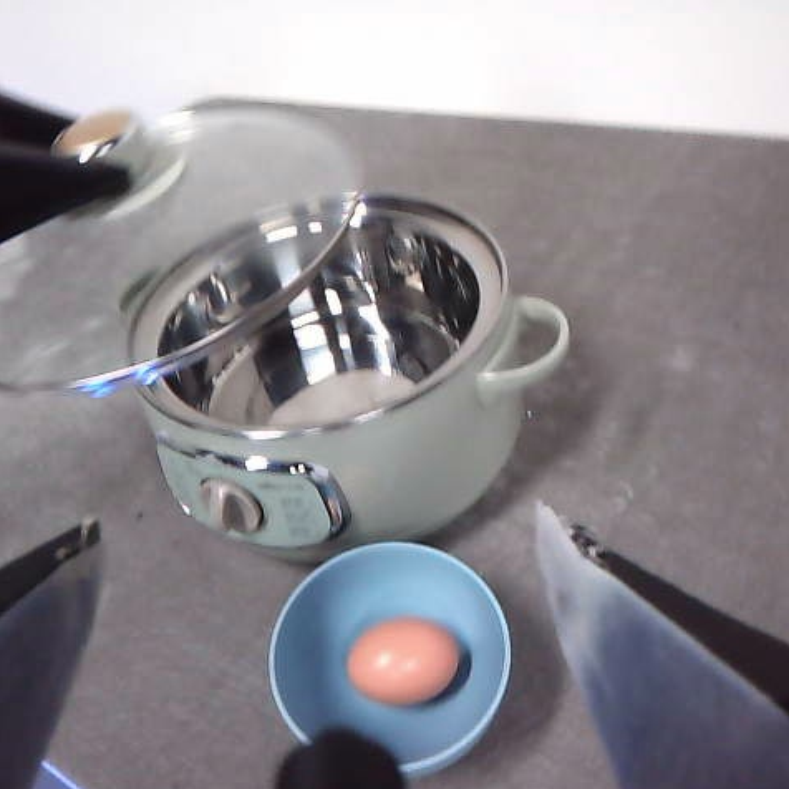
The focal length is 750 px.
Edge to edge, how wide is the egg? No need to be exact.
about 6 cm

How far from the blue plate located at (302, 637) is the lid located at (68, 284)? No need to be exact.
about 24 cm

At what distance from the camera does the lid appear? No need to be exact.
about 44 cm

